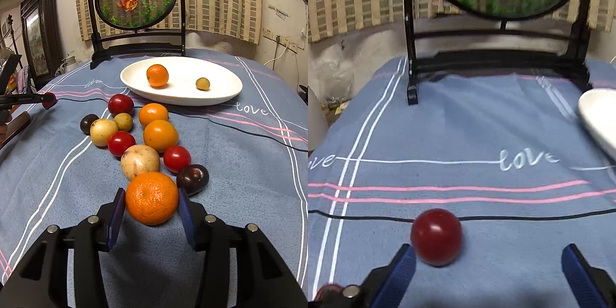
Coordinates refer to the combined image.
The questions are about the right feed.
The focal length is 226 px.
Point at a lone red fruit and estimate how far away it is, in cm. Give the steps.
Position in the image: (436, 236)
Opposite edges: (410, 237), (463, 237)
Apparent size = 463 − 410 = 53 px
Actual size ≈ 3.7 cm
Depth = focal length × actual size / apparent size = 226 × 3.7 / 53 = 15.8 cm
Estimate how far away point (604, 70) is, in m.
0.501
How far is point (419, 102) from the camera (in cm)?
33.3
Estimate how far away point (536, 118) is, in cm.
30.1
